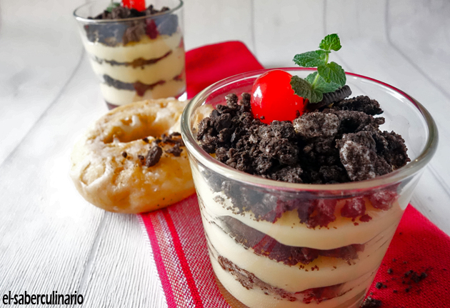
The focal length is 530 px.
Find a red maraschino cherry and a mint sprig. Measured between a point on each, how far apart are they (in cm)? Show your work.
Red maraschino cherry: at (275, 98), depth ≈ 20.2 cm
Mint sprig: at (323, 73), depth ≈ 19.9 cm
Difference across the image ≈ 2.0 cm
Depth difference = 20.2 − 19.9 = 0.3 cm
Total distance = √(difference across the image² + depth difference²) = √(2.0² + 0.3²) = 2.0 cm
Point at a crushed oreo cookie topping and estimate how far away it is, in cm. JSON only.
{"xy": [306, 143], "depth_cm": 18.6}
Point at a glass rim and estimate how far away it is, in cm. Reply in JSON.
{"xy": [308, 187], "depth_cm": 16.3}
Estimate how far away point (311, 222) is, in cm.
16.9
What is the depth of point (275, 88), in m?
0.203
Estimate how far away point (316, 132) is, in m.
0.182
